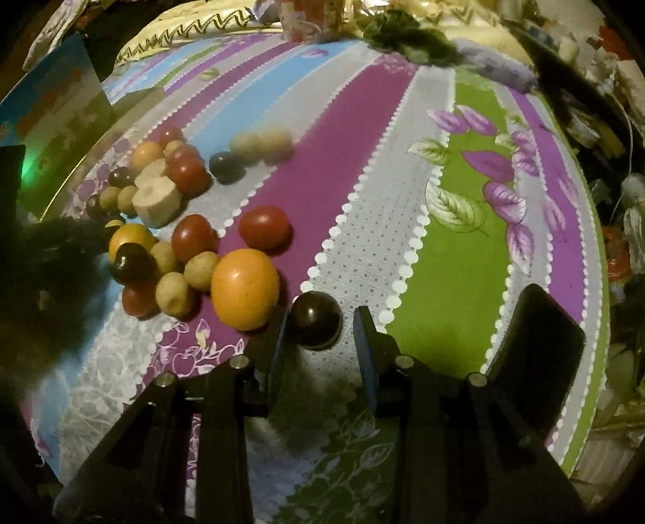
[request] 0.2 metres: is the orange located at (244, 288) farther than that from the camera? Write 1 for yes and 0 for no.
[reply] 0
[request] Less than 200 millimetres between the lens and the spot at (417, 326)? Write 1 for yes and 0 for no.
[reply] 1
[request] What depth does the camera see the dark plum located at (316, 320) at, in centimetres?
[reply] approximately 10.8 centimetres
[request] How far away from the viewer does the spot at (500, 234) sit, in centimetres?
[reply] approximately 12.8 centimetres
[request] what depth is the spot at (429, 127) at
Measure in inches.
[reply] approximately 6.8 inches
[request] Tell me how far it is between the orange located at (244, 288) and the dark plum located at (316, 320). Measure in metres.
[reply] approximately 0.035 metres
